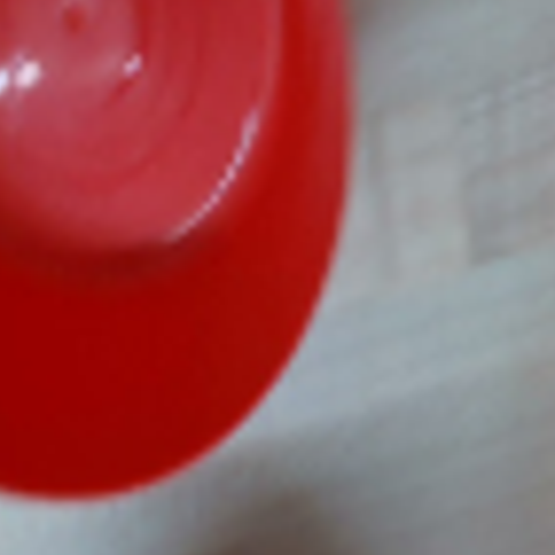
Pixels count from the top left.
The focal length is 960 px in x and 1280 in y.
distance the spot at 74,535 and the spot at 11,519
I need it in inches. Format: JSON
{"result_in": 0.6}
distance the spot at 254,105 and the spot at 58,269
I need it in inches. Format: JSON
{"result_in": 2.0}
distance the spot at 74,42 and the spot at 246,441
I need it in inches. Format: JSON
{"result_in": 3.1}
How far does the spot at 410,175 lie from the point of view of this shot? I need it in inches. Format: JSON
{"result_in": 9.0}
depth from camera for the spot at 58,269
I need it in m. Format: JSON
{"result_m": 0.220}
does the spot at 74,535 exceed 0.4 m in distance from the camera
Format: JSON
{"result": false}
